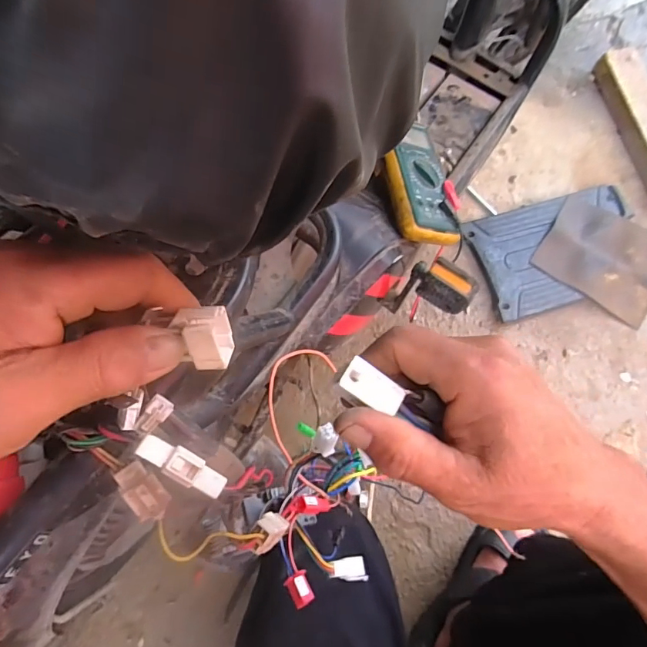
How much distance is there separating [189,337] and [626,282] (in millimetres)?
953

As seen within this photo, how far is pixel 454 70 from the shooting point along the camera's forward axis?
2.344 feet

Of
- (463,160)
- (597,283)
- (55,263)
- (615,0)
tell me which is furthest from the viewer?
(615,0)

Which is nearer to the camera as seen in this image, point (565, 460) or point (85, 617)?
point (565, 460)

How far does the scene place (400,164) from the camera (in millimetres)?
549

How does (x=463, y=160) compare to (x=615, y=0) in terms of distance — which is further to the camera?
(x=615, y=0)

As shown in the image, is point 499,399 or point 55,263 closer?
point 55,263

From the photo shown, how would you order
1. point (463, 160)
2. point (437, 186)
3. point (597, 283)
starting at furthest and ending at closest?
point (597, 283), point (463, 160), point (437, 186)

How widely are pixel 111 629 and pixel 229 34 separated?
2.778ft

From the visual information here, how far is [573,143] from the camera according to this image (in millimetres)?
995

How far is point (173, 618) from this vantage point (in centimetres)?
68.8

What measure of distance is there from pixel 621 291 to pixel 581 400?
0.785ft

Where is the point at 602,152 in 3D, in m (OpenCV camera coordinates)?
(0.628, -0.384, 0.992)

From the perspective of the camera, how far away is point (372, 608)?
484mm

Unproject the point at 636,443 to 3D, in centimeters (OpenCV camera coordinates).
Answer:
(55.8, 21.3, 78.4)

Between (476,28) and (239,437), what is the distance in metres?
0.688

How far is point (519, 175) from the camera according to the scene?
975 mm

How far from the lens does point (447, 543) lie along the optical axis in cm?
72.7

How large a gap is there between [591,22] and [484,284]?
79.4 centimetres

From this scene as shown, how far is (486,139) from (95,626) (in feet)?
3.120

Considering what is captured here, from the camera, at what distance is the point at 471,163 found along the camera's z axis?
0.651 m

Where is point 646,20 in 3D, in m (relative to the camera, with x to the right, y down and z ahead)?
(0.823, -0.772, 1.122)

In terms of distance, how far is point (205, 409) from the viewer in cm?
31.4
